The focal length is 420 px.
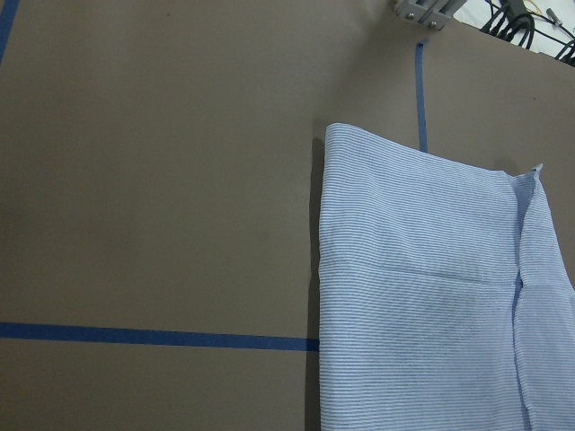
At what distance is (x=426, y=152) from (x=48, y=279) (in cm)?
37.1

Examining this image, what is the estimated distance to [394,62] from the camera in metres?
0.47

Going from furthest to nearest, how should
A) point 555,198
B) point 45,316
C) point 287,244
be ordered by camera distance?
point 555,198
point 287,244
point 45,316

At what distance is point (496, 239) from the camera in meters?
0.45

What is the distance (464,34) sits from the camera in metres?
0.53

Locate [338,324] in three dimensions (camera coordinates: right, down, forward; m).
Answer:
(0.042, 0.089, 0.347)

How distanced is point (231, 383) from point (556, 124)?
1.701 feet

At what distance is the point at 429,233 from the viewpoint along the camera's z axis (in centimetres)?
41.4

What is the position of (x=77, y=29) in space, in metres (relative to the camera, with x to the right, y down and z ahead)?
(-0.175, -0.157, 0.346)

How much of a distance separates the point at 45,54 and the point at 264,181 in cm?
20.2

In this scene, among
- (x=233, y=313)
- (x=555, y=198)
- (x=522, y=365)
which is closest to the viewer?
(x=233, y=313)

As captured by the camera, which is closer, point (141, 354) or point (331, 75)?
point (141, 354)

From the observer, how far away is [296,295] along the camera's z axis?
35.1cm

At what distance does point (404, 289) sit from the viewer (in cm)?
38.6

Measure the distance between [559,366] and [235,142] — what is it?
389mm

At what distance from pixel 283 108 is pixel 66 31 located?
0.631 ft

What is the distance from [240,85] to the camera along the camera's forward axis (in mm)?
388

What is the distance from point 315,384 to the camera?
1.104 ft

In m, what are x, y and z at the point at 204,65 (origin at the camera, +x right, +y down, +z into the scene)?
(-0.076, -0.139, 0.380)

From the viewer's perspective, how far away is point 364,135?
407 millimetres

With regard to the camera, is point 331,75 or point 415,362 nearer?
point 415,362

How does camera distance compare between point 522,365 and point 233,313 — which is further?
point 522,365

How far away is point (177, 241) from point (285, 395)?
0.15 meters
